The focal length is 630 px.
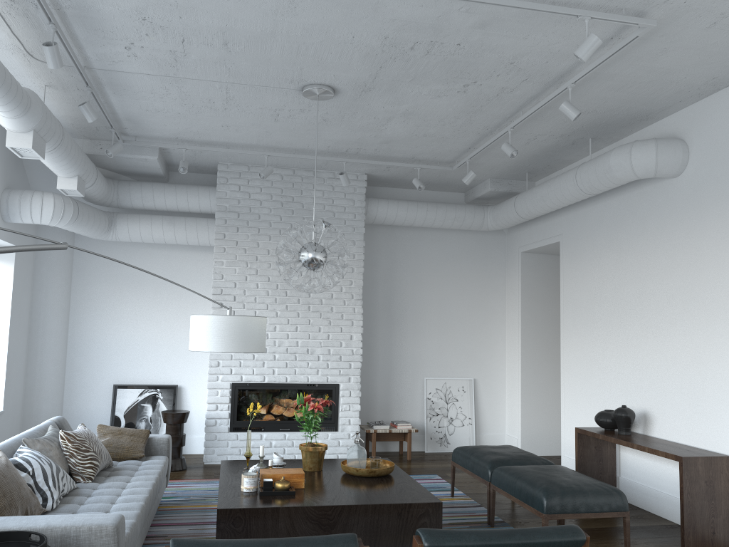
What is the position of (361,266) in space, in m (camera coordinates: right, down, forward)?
(-0.04, -0.08, 7.11)

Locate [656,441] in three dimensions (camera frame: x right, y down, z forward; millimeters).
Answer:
(2256, 1297, 4885)

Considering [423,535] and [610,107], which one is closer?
[423,535]

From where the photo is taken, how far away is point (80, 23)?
385 centimetres

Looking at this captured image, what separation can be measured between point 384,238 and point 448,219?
2.72 feet

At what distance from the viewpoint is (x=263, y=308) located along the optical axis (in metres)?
6.84

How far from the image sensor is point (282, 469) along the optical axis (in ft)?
13.5

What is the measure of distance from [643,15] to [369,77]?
1826 millimetres

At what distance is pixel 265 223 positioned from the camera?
22.7ft

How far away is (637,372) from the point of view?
5412mm

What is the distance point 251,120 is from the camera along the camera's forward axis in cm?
551

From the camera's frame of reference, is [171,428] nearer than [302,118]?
No

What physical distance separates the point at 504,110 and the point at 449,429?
411 cm

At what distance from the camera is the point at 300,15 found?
12.1 ft

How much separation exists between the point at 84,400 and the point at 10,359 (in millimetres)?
1067

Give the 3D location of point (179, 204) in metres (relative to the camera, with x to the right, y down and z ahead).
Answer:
(-2.03, -0.75, 6.90)

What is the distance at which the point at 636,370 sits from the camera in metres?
5.42

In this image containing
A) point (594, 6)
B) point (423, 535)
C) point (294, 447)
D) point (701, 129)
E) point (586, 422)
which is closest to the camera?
point (423, 535)

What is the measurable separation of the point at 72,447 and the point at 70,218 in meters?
2.68

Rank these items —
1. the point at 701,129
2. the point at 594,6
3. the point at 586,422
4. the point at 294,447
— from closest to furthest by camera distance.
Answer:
the point at 594,6, the point at 701,129, the point at 586,422, the point at 294,447

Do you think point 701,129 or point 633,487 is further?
point 633,487

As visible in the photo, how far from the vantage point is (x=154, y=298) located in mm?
7187

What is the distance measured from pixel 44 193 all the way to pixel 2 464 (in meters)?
3.33
